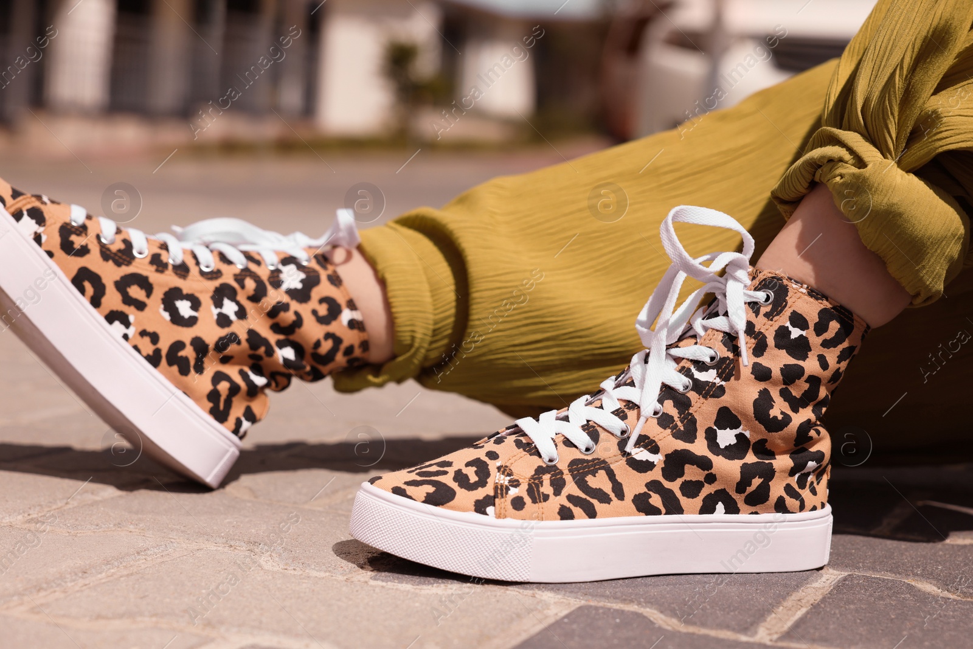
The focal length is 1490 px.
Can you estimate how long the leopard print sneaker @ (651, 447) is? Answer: About 29 cm.
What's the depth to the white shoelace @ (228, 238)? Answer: About 97 cm.
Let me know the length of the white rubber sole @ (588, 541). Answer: About 25 cm.
